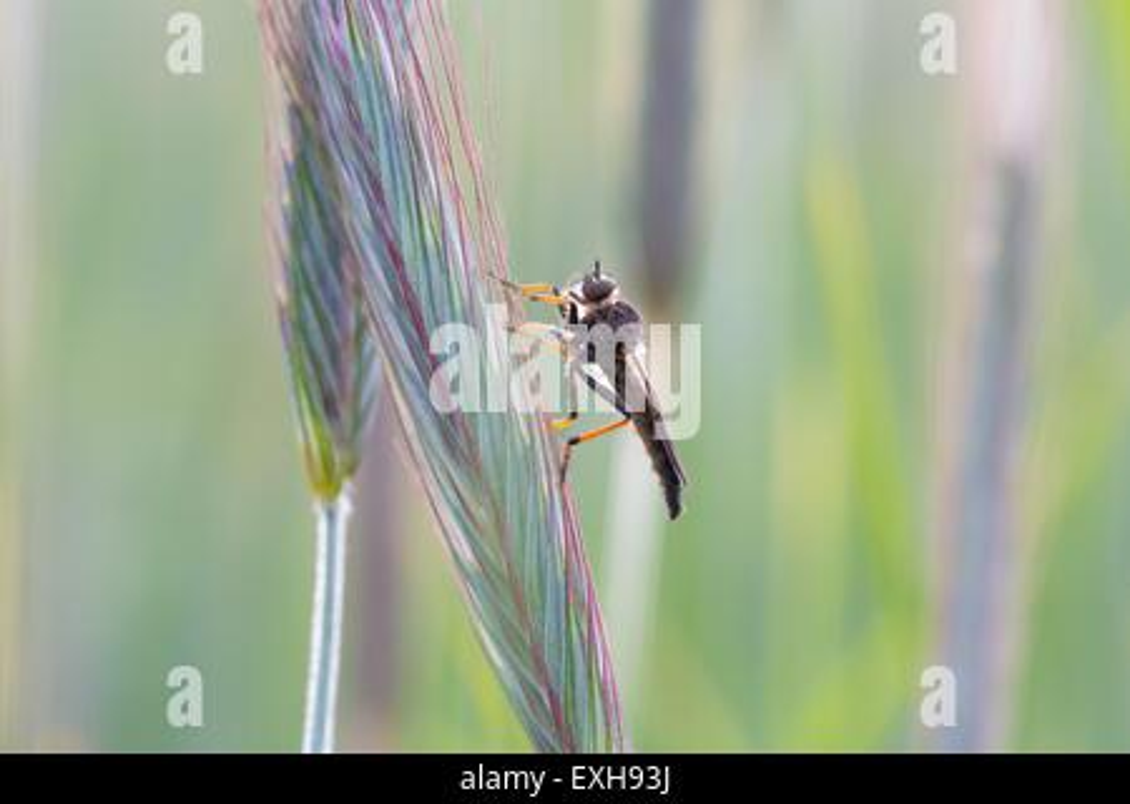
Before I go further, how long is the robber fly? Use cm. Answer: 1.4 cm
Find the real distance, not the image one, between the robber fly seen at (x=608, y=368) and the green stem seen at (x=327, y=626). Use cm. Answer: 2.8 cm
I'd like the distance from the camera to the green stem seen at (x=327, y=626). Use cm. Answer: 12.8 cm
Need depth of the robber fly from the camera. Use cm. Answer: 15.0 cm
